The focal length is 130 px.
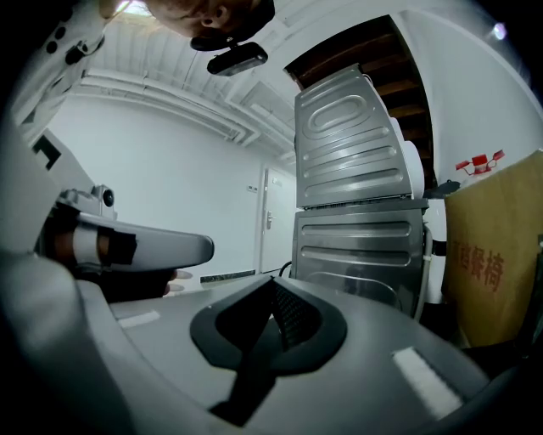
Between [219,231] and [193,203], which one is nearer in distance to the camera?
[193,203]

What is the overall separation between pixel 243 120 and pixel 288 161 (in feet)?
4.584

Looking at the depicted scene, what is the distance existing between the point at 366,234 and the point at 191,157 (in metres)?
1.969

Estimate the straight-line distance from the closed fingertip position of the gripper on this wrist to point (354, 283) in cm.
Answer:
43.0

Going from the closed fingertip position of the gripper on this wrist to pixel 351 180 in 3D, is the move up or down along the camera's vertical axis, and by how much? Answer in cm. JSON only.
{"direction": "up", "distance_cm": 17.4}

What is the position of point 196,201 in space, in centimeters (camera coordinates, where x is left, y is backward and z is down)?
(100.4, -151.1, -14.8)

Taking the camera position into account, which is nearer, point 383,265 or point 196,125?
point 383,265

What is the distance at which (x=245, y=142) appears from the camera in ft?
6.398

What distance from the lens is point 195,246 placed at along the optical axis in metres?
0.084

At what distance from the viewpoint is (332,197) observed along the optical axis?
47.4 centimetres

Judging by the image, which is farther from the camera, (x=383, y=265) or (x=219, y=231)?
(x=219, y=231)

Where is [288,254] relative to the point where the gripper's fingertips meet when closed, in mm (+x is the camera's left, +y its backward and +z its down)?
(-317, -2528, 829)

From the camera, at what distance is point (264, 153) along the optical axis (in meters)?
2.375

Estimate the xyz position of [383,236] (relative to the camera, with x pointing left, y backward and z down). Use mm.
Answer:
(-347, -328, 75)

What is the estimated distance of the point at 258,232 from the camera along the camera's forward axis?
7.188ft

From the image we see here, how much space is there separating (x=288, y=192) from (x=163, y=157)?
2.292 meters

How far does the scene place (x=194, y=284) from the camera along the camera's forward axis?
1398mm

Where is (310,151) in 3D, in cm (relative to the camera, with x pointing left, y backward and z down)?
(-17.8, -57.4, -30.0)

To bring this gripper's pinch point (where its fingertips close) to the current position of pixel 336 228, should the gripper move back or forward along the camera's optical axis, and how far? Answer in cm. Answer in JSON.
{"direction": "forward", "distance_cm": 34.2}

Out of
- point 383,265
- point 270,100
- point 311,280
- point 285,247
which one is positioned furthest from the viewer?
point 285,247

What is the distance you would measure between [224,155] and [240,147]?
36.9cm

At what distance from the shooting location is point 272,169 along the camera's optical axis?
2.470m

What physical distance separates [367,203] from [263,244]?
78.08 inches

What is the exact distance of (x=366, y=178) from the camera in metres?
0.384

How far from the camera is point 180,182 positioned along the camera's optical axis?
1371 millimetres

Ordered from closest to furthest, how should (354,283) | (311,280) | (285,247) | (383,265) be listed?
1. (383,265)
2. (354,283)
3. (311,280)
4. (285,247)

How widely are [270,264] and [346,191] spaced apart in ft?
7.057
